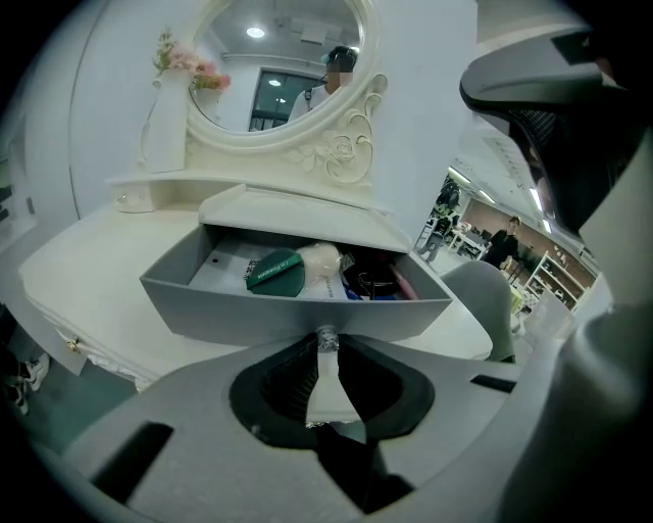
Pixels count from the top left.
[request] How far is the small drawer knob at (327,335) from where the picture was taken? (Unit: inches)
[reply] Around 4.1 in.
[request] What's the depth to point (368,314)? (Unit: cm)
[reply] Around 10.9 cm.
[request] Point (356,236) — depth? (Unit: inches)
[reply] Around 6.6 in.
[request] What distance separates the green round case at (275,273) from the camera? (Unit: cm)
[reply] Around 13.2 cm.
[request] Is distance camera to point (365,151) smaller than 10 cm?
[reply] No.
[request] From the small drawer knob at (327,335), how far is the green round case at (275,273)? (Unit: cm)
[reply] Around 6.8 cm.
